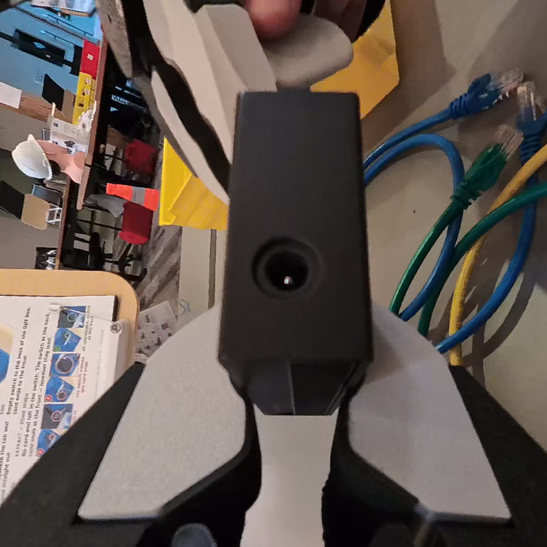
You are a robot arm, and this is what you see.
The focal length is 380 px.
Question: Camera distance of the light wood board near <118, 290> (cm)?
Answer: 48.4 centimetres

Question: I'm trying to figure out if point <97, 56> or point <235, 433> is closer to the camera. Which?
Answer: point <235, 433>

Question: Estimate the distance from the camera to point <322, 373>. (in cm)
Answer: 6.2 centimetres

Question: Please compare point <53, 438> and point <146, 499> and say which is nearer to the camera.
Answer: point <146, 499>

Question: What's the z-distance of point <393, 397> from the camera (cm)?
Answer: 7.9 centimetres

Question: Can you estimate how far point <53, 438> is from the light wood board near <118, 290> (cm)?
Answer: 18.0 centimetres

Question: Work out how far point <32, 219> is from the camera's viewpoint. (in cm)
Answer: 419.3 centimetres

